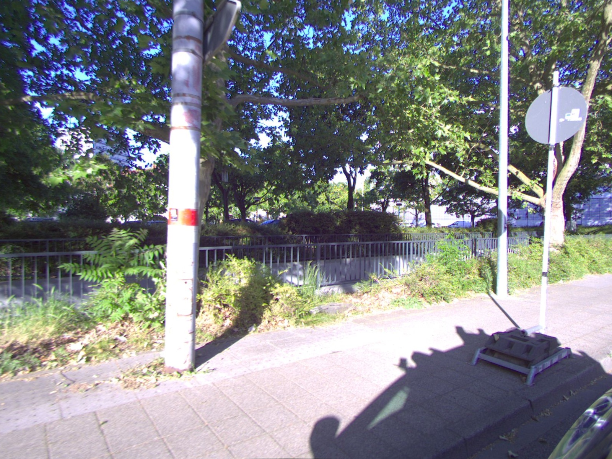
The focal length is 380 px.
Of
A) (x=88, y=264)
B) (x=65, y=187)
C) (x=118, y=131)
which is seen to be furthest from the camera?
(x=65, y=187)

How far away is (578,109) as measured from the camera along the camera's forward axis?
412cm

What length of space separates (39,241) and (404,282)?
8.69 meters

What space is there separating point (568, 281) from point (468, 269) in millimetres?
3048

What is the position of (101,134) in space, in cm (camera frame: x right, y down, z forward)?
(-288, -129, 521)

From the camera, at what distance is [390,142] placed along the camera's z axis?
27.0ft

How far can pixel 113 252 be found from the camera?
14.5 feet

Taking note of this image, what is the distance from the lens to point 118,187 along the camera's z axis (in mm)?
11725

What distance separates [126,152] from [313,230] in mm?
7177

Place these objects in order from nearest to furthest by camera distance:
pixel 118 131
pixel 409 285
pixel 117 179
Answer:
1. pixel 118 131
2. pixel 409 285
3. pixel 117 179

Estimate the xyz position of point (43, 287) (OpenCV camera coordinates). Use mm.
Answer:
(-2848, 601, 4000)

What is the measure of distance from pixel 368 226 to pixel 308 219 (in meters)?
3.48

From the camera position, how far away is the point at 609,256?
12.1 metres

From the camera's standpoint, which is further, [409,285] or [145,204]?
[145,204]

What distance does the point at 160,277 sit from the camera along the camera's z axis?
9947 millimetres

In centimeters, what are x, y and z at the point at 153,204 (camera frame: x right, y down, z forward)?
(-2214, -346, 5420)

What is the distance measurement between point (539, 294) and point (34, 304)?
10667mm

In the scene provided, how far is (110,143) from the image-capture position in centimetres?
574

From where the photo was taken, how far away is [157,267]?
10704 mm

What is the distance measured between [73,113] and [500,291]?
7908 millimetres

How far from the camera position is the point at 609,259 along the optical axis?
1214 centimetres

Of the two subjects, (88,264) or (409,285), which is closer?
(88,264)

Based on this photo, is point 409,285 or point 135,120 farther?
point 409,285
